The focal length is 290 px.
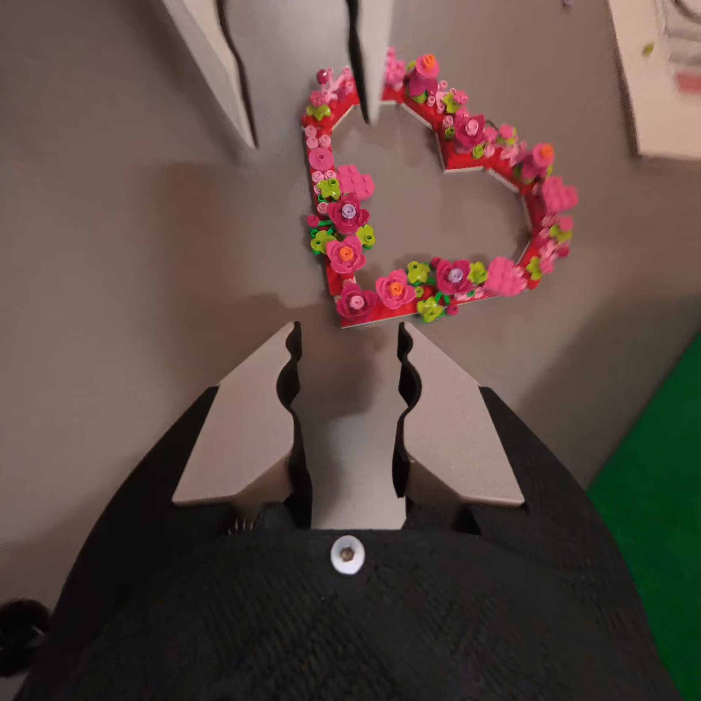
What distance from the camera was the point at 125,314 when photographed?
17.4cm

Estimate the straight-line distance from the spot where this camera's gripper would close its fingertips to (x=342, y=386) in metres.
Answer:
0.05

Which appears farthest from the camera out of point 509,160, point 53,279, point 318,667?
point 509,160

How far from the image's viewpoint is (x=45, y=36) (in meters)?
0.18

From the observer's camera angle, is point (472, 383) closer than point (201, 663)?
No

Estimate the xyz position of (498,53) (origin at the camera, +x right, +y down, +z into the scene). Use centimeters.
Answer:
(11.5, -23.0, 22.8)

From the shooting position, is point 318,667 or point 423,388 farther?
point 423,388

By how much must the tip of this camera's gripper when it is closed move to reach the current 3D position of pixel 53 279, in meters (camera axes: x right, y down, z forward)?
(-0.172, -0.028, 0.017)

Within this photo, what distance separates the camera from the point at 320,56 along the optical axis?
0.21 m

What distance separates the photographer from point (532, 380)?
20.2 cm

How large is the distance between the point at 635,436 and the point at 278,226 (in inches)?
10.80

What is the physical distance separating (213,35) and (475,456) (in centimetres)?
15.7

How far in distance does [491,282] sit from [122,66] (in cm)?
27.2

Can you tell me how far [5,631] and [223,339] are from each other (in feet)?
0.60

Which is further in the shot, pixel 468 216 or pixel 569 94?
pixel 569 94

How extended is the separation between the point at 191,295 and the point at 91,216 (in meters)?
0.07

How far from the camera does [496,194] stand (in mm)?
214

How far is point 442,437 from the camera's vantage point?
76mm

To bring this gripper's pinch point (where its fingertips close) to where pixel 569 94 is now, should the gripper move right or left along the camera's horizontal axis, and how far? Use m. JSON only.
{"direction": "right", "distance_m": 0.173}

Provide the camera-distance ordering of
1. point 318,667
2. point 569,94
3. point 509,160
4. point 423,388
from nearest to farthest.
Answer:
point 318,667 → point 423,388 → point 509,160 → point 569,94

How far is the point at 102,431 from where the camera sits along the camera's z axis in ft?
0.54

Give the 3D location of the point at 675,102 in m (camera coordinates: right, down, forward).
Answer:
(0.267, -0.203, 0.241)

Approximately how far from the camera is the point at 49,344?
0.17 meters

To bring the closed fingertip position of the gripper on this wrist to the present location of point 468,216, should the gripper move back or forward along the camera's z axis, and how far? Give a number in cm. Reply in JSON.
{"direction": "forward", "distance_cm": 5.6}

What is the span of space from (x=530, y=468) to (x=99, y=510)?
0.692 ft

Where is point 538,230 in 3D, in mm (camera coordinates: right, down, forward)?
(131, -84, 205)

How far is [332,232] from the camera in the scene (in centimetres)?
18.3
